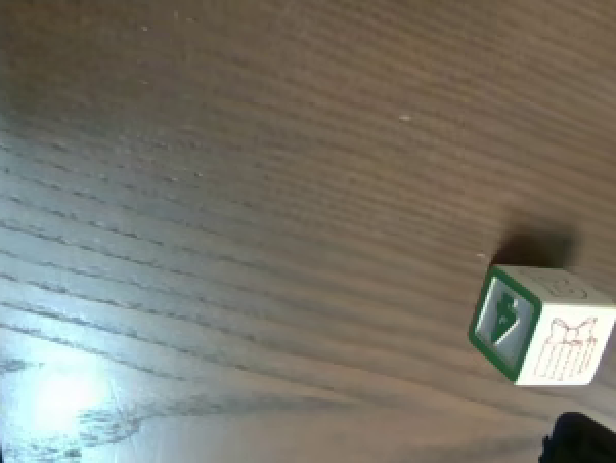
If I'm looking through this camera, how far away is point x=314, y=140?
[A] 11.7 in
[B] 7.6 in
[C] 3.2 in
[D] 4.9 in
[B] 7.6 in
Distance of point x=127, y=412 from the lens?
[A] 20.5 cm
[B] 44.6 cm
[A] 20.5 cm
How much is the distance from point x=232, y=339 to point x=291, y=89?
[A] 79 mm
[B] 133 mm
[A] 79 mm
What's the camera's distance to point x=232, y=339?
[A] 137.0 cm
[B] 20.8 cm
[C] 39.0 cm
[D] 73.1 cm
[B] 20.8 cm
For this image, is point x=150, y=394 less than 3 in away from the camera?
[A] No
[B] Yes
[A] No
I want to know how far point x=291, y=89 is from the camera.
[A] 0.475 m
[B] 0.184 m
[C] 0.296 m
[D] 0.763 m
[B] 0.184 m
